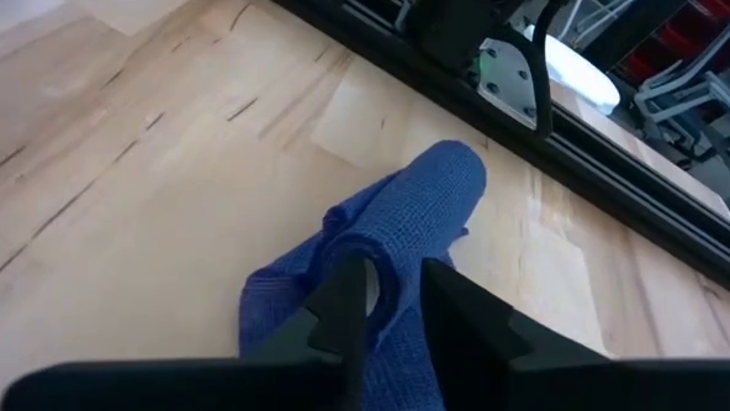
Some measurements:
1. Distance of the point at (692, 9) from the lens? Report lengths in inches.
~122.0 inches.
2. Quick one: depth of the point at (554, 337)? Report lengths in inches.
~2.6 inches.
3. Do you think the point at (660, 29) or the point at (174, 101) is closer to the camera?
The point at (174, 101).
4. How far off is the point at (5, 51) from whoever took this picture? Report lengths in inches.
~5.2 inches.
